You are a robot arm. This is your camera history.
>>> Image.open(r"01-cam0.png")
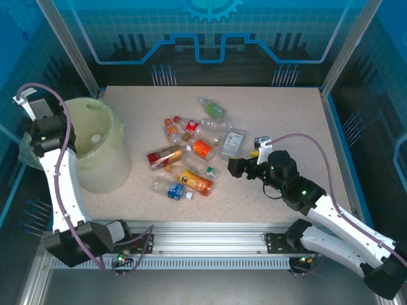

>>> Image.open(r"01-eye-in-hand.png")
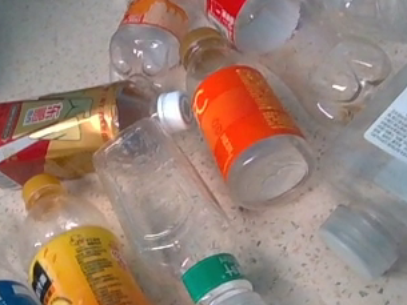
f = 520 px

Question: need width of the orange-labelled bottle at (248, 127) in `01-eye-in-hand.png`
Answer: 54 mm

